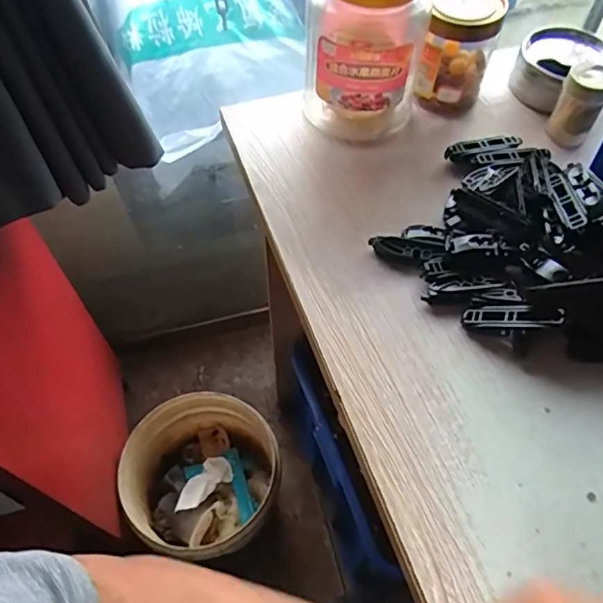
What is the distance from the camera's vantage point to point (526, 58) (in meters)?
0.59

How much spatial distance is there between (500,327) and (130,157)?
0.49 metres

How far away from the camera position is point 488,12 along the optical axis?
1.751ft

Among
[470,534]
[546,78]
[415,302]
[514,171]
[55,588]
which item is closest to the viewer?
[55,588]

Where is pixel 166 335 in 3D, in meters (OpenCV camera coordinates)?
(-0.315, 0.079, 1.256)

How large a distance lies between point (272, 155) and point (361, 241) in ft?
0.47

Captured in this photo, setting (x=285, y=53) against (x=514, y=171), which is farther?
(x=285, y=53)

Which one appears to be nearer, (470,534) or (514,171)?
(470,534)

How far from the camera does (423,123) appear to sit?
591 mm

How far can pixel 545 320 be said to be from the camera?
405mm

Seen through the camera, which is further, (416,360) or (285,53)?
(285,53)

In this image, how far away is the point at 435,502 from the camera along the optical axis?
0.37m

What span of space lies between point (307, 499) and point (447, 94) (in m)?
0.84

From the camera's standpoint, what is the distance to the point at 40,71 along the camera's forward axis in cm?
64.5

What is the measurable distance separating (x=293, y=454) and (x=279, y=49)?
0.84 meters

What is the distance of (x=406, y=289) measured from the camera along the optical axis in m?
0.47

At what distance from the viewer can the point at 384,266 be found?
0.49 meters

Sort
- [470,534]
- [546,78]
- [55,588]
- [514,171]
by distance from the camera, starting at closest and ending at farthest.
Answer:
1. [55,588]
2. [470,534]
3. [514,171]
4. [546,78]

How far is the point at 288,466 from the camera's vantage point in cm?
114.2

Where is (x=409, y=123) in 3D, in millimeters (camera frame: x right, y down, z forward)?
(119, -197, 586)

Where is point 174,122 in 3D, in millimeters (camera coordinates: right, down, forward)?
(-250, -353, 1057)

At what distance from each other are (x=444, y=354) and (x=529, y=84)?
36.8 centimetres

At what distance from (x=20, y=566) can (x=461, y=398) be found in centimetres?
31.2
